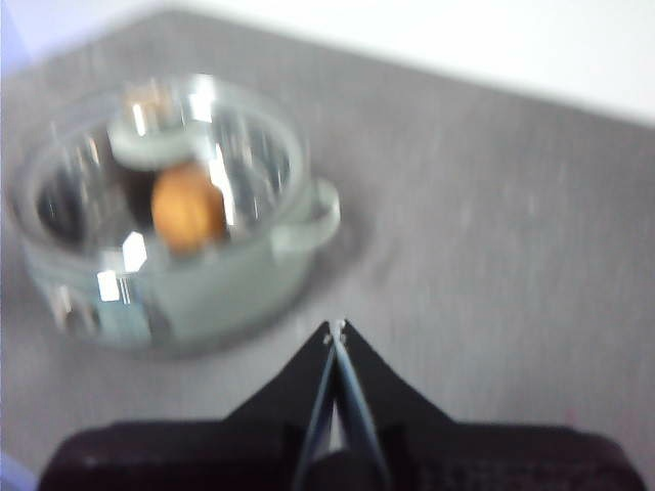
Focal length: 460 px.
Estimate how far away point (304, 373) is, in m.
0.096
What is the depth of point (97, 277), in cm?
30.5
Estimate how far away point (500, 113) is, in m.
0.684
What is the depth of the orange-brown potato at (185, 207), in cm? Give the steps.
Actual size ≈ 6.3 cm
Opposite edges: (154, 223), (220, 191)
Size in the image = sqrt((220 - 154)^2 + (223 - 191)^2) = 73 px
Distance from the camera = focal length * actual size / size in the image = 460 * 6.3 / 73 = 39.7 cm
